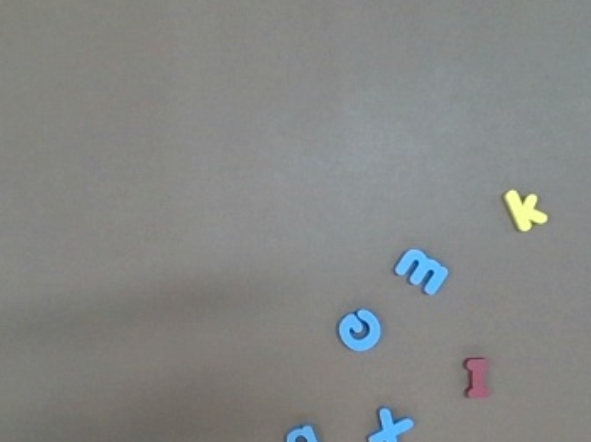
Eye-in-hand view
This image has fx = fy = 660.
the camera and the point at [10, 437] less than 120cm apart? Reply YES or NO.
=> YES.
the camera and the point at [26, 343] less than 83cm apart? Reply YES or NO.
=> YES.
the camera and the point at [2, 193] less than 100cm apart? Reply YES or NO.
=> YES.
